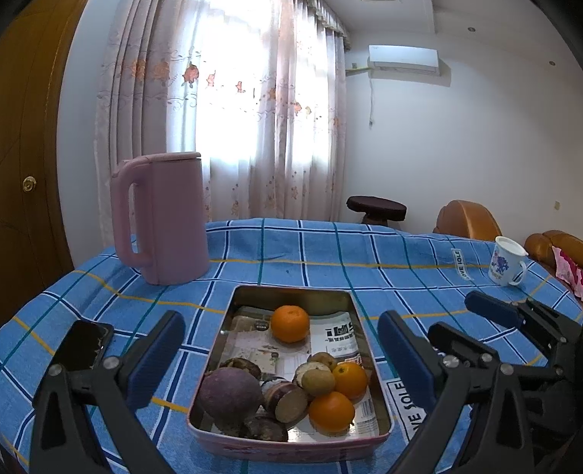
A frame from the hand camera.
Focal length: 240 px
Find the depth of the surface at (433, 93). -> Approximately 1.86 m
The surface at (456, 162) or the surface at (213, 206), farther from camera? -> The surface at (456, 162)
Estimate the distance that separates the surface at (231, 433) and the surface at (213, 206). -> Approximately 1.22 m
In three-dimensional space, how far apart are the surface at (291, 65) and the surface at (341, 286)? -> Approximately 1.67 m
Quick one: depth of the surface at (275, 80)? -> Approximately 1.24 m
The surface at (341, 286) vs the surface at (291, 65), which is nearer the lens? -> The surface at (341, 286)
